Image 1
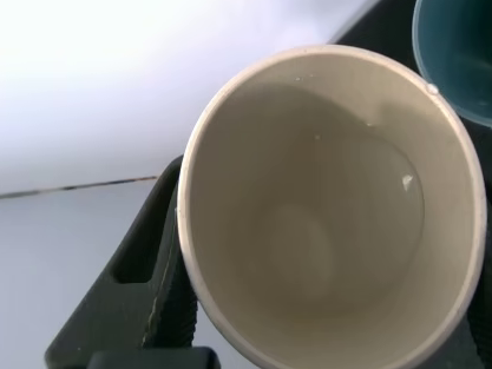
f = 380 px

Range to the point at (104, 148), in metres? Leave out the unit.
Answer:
0.333
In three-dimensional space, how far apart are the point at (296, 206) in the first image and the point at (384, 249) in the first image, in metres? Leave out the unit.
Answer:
0.032
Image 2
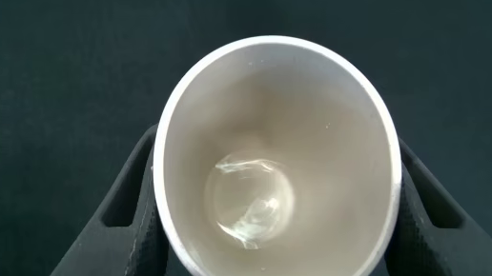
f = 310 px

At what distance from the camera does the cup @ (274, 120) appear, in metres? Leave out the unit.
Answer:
0.124
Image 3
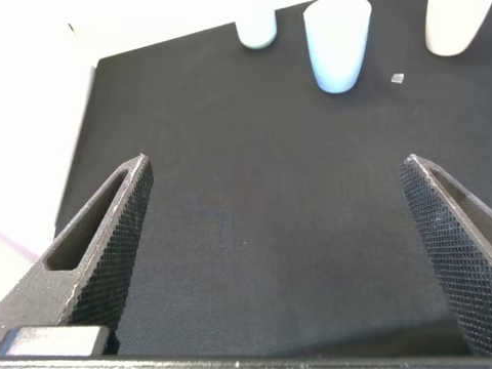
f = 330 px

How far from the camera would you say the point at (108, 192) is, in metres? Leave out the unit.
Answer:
0.102
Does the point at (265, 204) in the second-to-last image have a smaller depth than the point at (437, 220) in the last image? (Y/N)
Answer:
N
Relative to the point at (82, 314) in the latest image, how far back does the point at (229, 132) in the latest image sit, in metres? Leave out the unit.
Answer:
0.384
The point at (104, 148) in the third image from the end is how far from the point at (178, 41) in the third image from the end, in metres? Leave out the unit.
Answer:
0.124
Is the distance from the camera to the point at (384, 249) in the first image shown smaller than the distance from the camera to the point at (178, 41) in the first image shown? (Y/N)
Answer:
Y
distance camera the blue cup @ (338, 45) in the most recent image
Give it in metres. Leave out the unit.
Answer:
0.393
